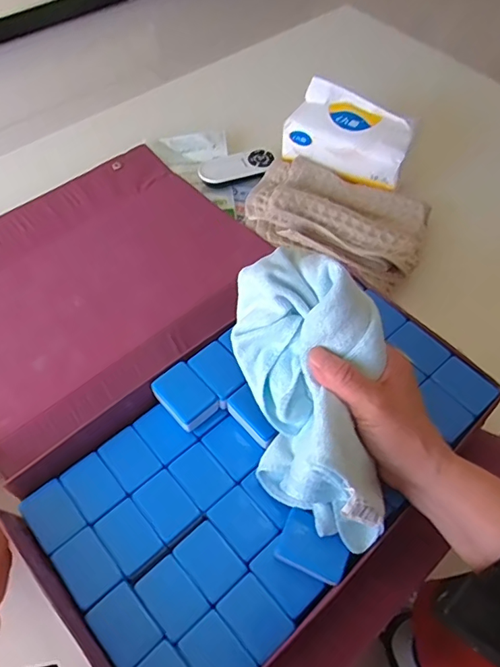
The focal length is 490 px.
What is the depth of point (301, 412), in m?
0.310
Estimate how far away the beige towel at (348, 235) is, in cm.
62.6
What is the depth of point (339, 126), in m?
0.620
